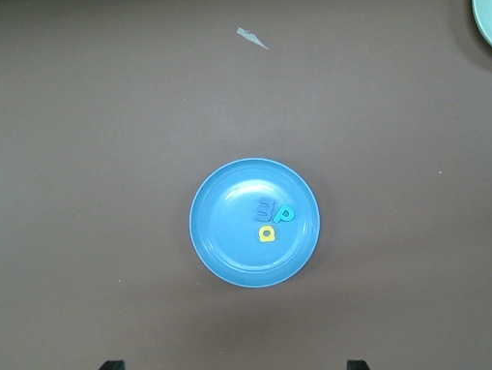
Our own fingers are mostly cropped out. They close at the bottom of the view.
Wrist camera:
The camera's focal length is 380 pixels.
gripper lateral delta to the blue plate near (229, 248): left 4.0 centimeters
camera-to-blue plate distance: 58.9 centimeters
